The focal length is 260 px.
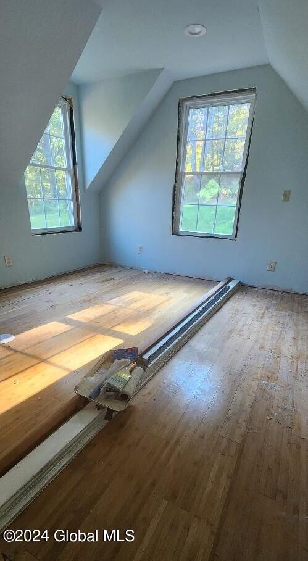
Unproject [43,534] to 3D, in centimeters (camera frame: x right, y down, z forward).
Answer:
(-36, 83, 87)

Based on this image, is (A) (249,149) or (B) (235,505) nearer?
(B) (235,505)

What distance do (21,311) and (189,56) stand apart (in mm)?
3138

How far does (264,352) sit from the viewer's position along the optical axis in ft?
6.48

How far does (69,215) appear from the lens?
3996 mm

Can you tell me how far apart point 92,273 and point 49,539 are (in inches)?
131

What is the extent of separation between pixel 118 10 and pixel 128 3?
11cm

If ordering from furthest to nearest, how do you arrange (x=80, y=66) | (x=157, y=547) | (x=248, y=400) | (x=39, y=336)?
(x=80, y=66)
(x=39, y=336)
(x=248, y=400)
(x=157, y=547)

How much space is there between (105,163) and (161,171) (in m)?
0.81

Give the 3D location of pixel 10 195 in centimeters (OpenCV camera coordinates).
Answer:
(-169, -100, 309)

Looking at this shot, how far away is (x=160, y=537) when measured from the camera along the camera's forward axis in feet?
2.82

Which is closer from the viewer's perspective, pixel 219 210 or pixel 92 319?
pixel 92 319

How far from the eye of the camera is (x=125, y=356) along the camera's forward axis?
172 cm

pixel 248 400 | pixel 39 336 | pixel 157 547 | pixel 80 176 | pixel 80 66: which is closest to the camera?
pixel 157 547

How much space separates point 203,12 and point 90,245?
3.12 meters

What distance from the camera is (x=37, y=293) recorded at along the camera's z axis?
121 inches

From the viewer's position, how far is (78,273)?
13.2 ft

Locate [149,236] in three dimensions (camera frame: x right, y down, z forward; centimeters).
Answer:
(-7, -69, 408)

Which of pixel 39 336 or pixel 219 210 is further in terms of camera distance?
pixel 219 210

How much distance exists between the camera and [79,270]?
13.8 feet

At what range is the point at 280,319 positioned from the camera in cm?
256

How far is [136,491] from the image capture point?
3.26 ft

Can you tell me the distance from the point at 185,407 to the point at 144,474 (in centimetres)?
42
